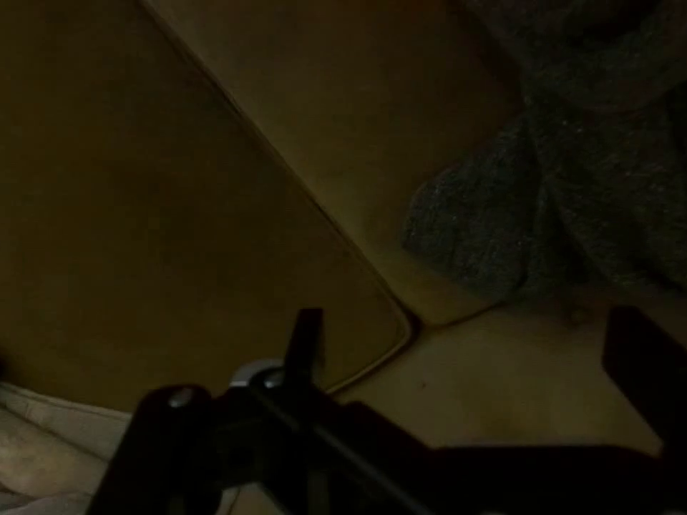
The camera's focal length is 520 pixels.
[INFO] pixel (407, 279) depth (from camera): 0.49 metres.
[INFO] pixel (497, 172) distance to camera: 0.39 metres.
[INFO] straight-line distance pixel (21, 397) to pixel (94, 284): 0.15 metres.
[INFO] larger camera distance pixel (94, 284) or pixel (542, 126): Pixel (94, 284).
[INFO] pixel (21, 397) z distance from camera: 0.53 metres.
[INFO] distance from pixel (497, 172) to pixel (542, 126): 0.07 metres.
[INFO] straight-line distance pixel (351, 207) to pixel (124, 187): 0.20 metres.
[INFO] pixel (124, 187) depth estimate: 0.46 metres.
